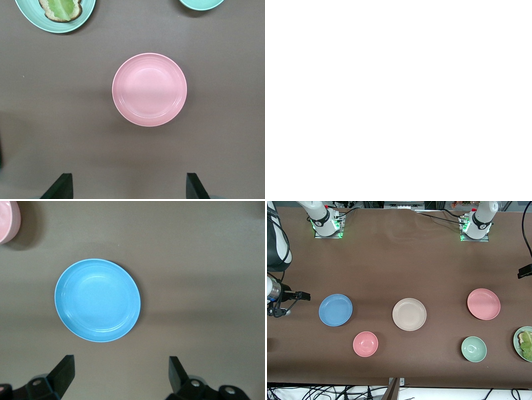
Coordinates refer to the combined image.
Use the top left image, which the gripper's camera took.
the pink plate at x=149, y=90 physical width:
19.9 centimeters
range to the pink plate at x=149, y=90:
53.0 centimeters
